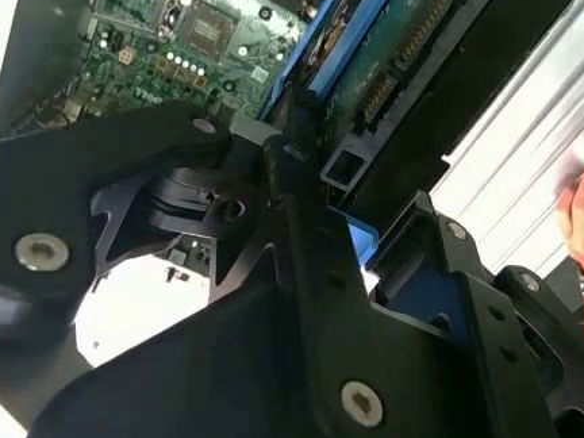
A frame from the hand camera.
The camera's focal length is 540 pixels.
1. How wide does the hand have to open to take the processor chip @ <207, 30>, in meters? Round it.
0.04
